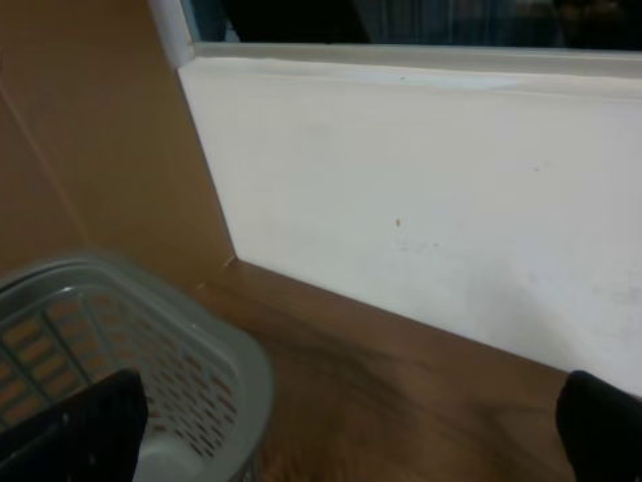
the depth at the white wall board at (492,216) (inches)?
19.1
which one is more distant the spot at (339,130) or the spot at (260,315)
spot at (260,315)
What distance is the spot at (238,35) from the camera at (inches)?
24.1
which one is more distant the spot at (380,185) or the spot at (189,131)
spot at (189,131)
Checking: how far is the spot at (545,197) from my camera right now (inches)?
17.2
Check: the spot at (606,394) nearer than 2.1 inches to camera?
no
